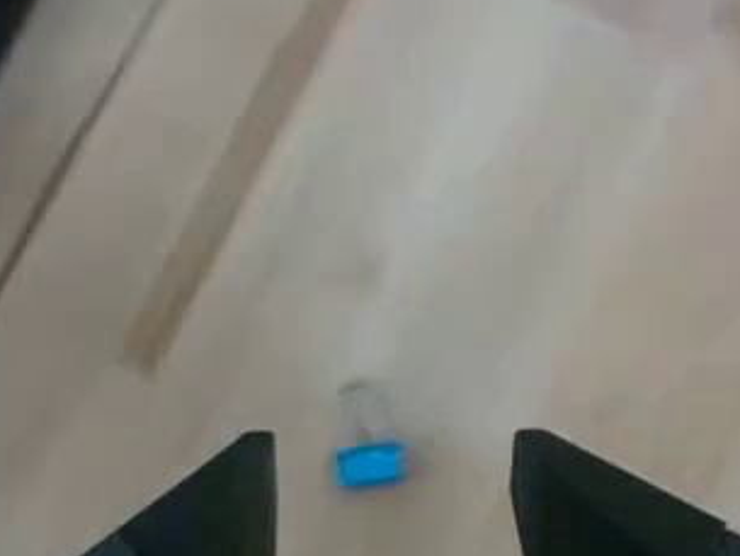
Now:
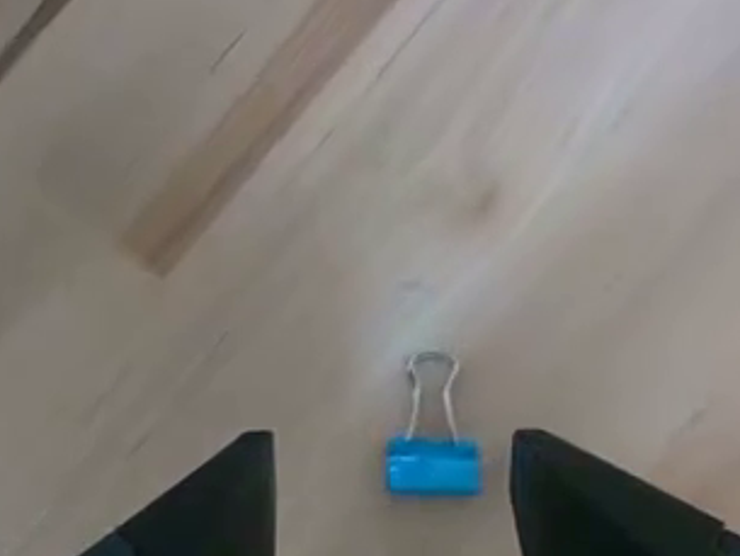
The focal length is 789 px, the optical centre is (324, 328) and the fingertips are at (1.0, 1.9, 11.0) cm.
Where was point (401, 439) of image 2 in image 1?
[348, 447]
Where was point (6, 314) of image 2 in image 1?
[50, 427]
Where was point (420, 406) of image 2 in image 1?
[360, 420]
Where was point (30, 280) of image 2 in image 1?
[62, 399]
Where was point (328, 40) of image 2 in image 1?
[234, 183]
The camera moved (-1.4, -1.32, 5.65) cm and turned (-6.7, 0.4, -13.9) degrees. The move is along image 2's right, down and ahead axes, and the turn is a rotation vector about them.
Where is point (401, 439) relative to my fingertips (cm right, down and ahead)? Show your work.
In image 1: (348, 447)
Lens distortion: small
Without the rotation = (348, 447) rotated by (6.7, -0.4, 13.9) degrees = (324, 356)
Parallax in y = 356 - 439 = -83 px
Pixels from centre = 356 - 328 = 28 px
Depth = (focal length * move down - pixels from centre * move ahead) / parallax = (789 * (-1.32) - 28 * 5.65) / (-83) = (-1041.48 - 158.2) / (-83) = -1199.68 / (-83) = 14.5 cm
Right of the camera = (x - centre x) * depth / focal length = (401 - 324) * 14.5 / 789 = 1.4 cm
Down from the camera = (y - centre y) * depth / focal length = (439 - 328) * 14.5 / 789 = 2.0 cm
From the fingertips = (right, down, depth) - fingertips = (1.4, 2.0, 14.5) - (1.0, 1.9, 11.0) = (0.4, 0.1, 3.5) cm
If I closed now, would that point be between the fingertips? no
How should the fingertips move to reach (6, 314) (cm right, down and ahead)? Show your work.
In image 1: (50, 427)
Lens distortion: small
Without the rotation = (50, 427) rotated by (6.7, -0.4, 13.9) degrees = (40, 266)
Parallax in y = 266 - 314 = -48 px
Pixels from centre = 266 - 328 = -62 px
Depth = (focal length * move down - pixels from centre * move ahead) / parallax = (789 * (-1.32) - (-62) * 5.65) / (-48) = (-1041.48 - (-350.3)) / (-48) = -691.18 / (-48) = 14.4 cm
Right of the camera = (x - centre x) * depth / focal length = (6 - 324) * 14.4 / 789 = -5.8 cm
Down from the camera = (y - centre y) * depth / focal length = (314 - 328) * 14.4 / 789 = -0.3 cm
From the fingertips = (right, down, depth) - fingertips = (-5.8, -0.3, 14.4) - (1.0, 1.9, 11.0) = (-6.8, -2.2, 3.4) cm
If I closed now, would that point be between the fingertips? no
